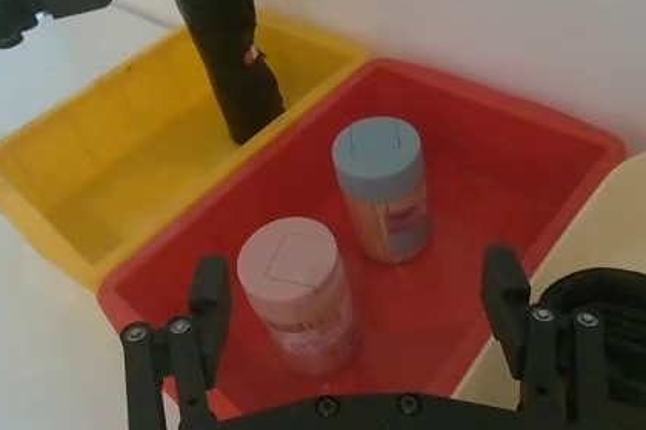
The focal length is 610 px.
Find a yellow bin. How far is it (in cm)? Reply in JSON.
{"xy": [93, 175], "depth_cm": 48.7}
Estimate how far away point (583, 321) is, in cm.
14.4
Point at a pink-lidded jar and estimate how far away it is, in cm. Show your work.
Pixel: (291, 266)
Opposite edges: (260, 316), (345, 279)
Size in the image = √((345 − 260)² + (316 − 279)²) = 93 px
Actual size ≈ 4.3 cm
Distance from the camera = focal length × actual size / size in the image = 610 × 4.3 / 93 = 28.2 cm
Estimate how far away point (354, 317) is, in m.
0.322
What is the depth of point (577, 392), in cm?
12.8
